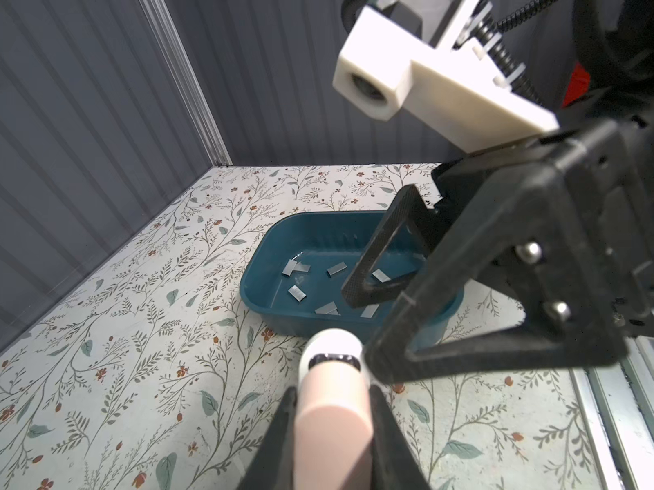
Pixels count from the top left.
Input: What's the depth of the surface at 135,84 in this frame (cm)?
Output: 59.5
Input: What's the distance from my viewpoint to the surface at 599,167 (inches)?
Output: 3.3
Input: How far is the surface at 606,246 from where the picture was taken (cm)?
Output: 8.7
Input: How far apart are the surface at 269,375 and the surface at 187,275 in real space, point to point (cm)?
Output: 23.8
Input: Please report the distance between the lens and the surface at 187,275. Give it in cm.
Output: 45.5
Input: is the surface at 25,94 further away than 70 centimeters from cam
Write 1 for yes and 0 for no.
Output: 0
